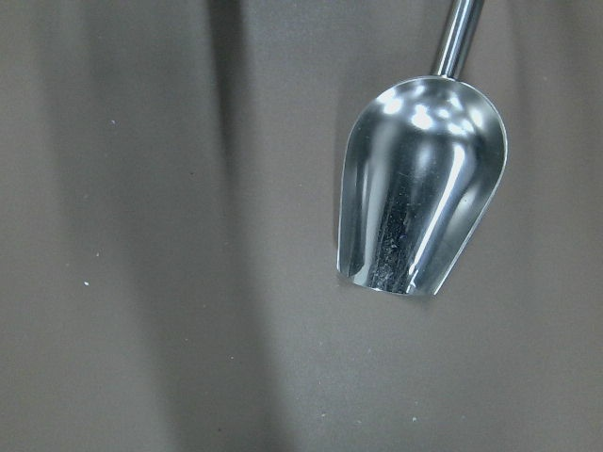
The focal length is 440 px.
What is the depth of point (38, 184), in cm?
31.1
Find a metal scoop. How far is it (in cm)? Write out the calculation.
Position in the image: (418, 187)
Endpoints: (362, 113), (500, 182)
Size in the image = √((500 - 362)² + (182 - 113)²) = 154 px
True size ≈ 9.7 cm
Distance from the camera = focal length · true size / size in the image = 440 · 9.7 / 154 = 27.7 cm
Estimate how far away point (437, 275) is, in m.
0.294
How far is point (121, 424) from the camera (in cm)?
33.1
